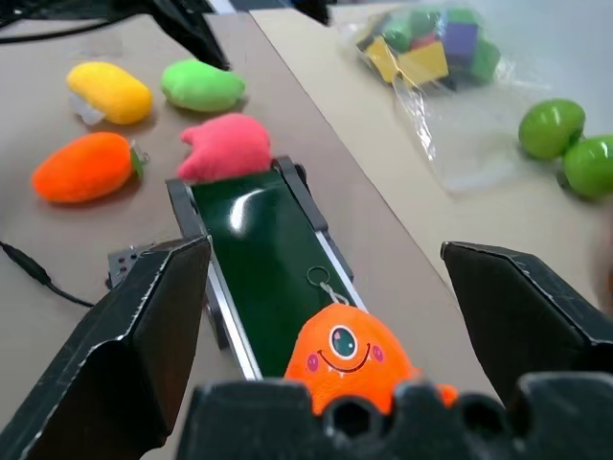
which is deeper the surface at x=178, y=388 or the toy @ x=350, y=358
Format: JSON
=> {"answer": "toy @ x=350, y=358"}
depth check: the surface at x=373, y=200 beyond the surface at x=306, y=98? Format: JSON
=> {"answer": false}
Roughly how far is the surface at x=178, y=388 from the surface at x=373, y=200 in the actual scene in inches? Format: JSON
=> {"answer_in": 14.8}
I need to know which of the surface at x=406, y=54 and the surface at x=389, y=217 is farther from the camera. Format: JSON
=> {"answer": "surface at x=406, y=54"}
